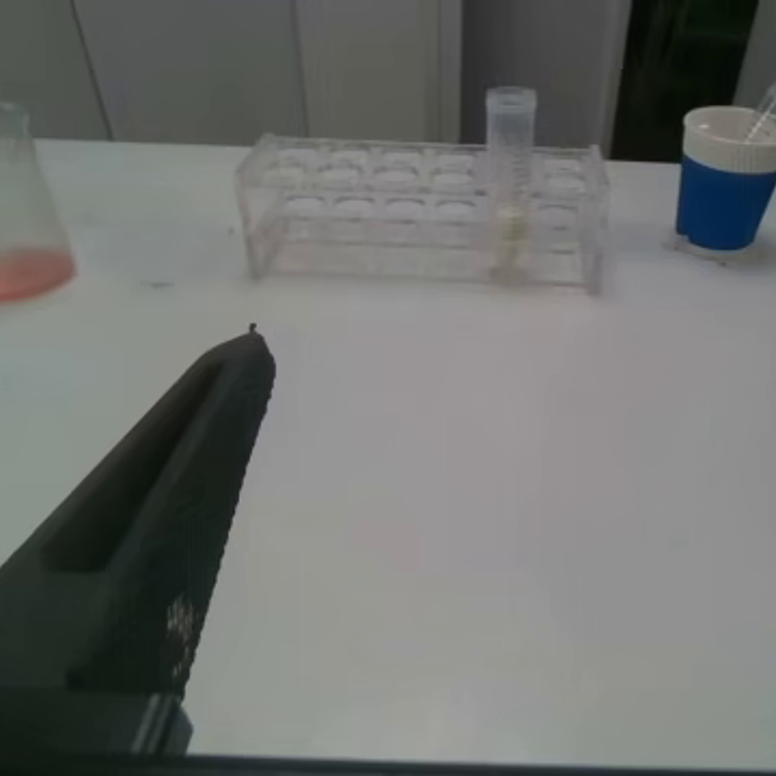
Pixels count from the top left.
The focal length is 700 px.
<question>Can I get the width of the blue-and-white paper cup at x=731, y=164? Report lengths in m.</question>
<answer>0.063 m</answer>
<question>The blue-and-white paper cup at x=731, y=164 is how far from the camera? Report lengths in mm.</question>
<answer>471 mm</answer>
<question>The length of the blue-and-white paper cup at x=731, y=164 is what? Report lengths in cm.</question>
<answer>10.2 cm</answer>
